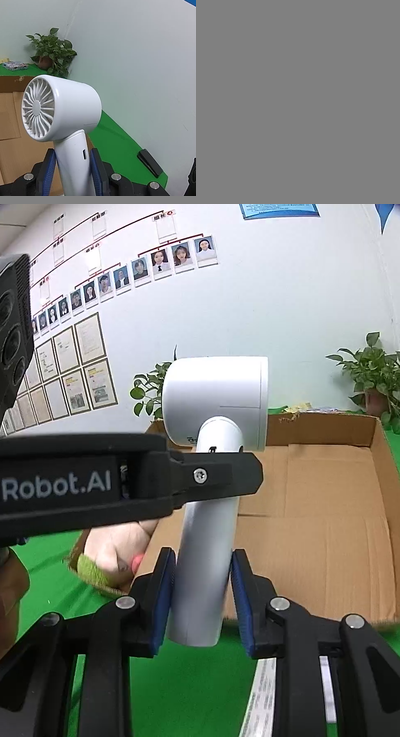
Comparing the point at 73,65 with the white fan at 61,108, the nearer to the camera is the white fan at 61,108.
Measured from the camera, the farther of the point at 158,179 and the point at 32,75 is the point at 32,75.
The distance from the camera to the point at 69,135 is 0.099 m.
